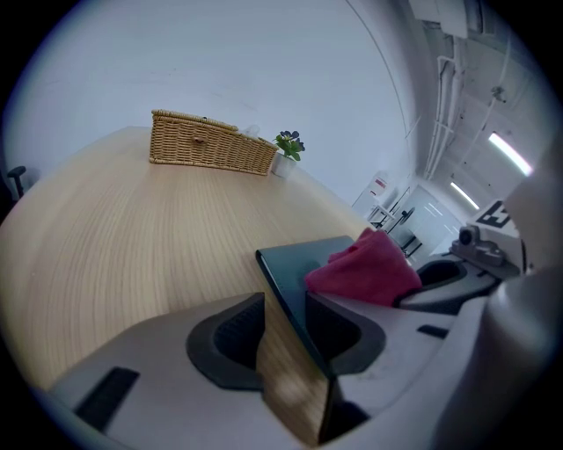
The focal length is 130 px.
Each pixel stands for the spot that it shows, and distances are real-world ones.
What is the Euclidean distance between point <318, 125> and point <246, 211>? 1071 mm
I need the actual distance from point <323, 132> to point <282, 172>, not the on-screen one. 835 mm
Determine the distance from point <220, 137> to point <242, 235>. 231 mm
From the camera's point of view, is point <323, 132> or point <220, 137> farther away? point <323, 132>
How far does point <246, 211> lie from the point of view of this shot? 204 mm
